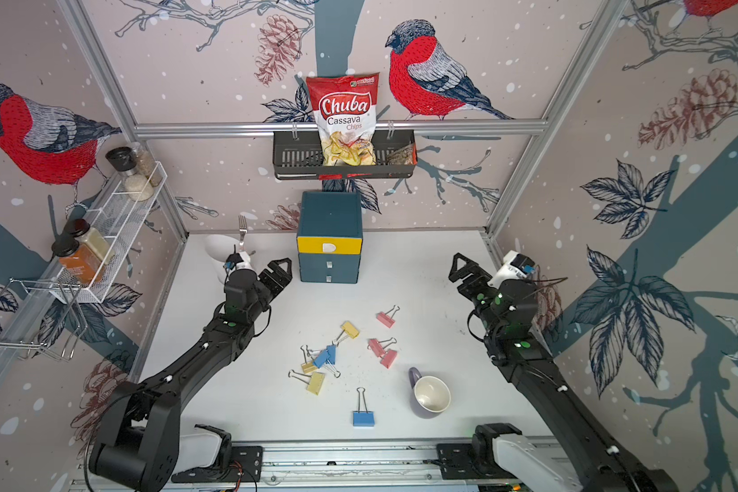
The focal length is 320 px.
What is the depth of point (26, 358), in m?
0.63
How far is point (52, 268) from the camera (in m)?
0.67
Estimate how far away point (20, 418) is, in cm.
62.0
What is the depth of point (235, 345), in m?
0.61
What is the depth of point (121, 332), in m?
0.91
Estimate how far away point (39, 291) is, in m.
0.63
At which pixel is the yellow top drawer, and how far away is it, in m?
(304, 245), 0.932 m
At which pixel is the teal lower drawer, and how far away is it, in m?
(316, 267), 0.985 m
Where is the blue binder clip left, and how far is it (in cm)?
(323, 355), 90.5 cm
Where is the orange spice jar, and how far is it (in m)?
(82, 264), 0.654 m
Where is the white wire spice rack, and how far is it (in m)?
(121, 215), 0.839 m
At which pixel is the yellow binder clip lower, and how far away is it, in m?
(315, 382), 0.859 m
